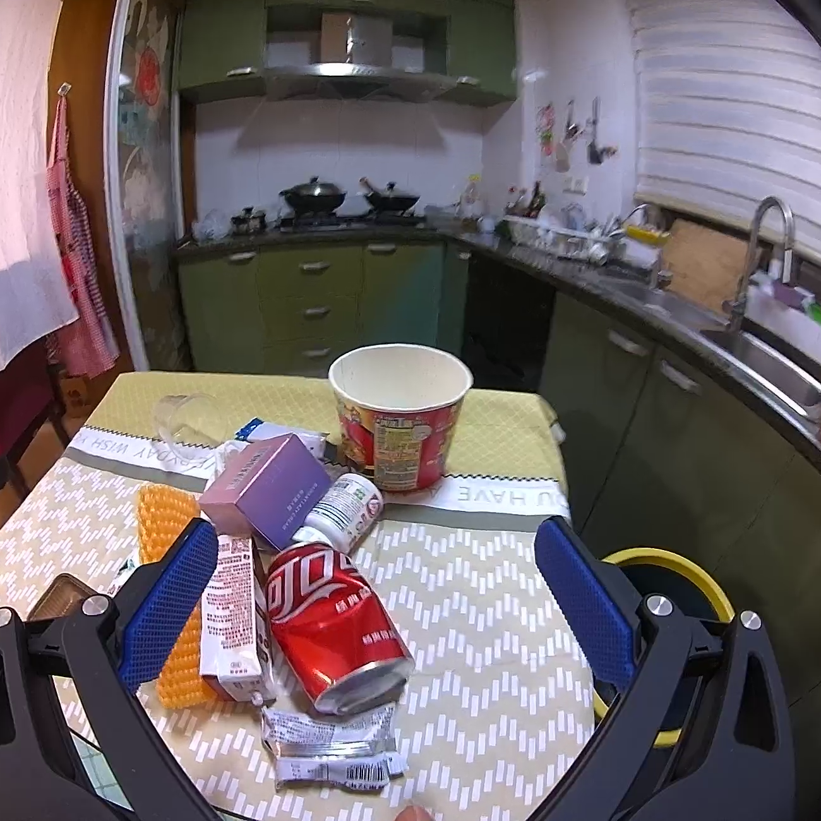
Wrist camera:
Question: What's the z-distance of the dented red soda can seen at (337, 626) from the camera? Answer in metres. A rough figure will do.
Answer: About 0.20 m from the camera.

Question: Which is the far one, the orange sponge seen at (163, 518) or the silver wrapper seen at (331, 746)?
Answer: The orange sponge is further away.

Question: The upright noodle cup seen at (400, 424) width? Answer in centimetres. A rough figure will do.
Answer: Somewhere near 11 cm.

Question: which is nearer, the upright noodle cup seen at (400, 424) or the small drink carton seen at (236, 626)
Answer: The small drink carton sits closer.

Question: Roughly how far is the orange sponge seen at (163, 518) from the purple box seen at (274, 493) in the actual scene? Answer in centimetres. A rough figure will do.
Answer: Best guess: 9 cm.

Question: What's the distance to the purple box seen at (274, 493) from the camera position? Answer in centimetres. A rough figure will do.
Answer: It's about 27 cm away.

